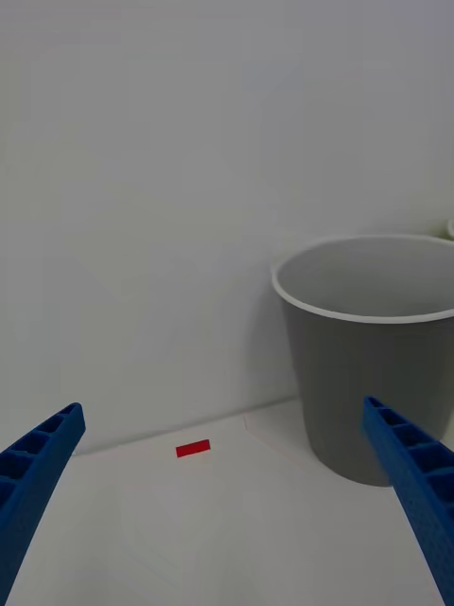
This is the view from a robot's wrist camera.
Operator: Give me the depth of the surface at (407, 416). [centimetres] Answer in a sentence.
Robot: The z-distance from the camera to the surface at (407, 416) is 34.8 cm.
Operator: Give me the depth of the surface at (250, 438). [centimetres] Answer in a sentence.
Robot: The z-distance from the camera to the surface at (250, 438) is 49.3 cm.
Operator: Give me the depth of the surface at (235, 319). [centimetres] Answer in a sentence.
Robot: The z-distance from the camera to the surface at (235, 319) is 46.9 cm.
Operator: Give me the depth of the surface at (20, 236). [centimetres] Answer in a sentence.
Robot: The z-distance from the camera to the surface at (20, 236) is 37.9 cm.
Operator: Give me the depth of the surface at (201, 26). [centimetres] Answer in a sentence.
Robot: The z-distance from the camera to the surface at (201, 26) is 34.3 cm.
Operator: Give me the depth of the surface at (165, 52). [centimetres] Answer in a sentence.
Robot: The z-distance from the camera to the surface at (165, 52) is 34.5 cm.
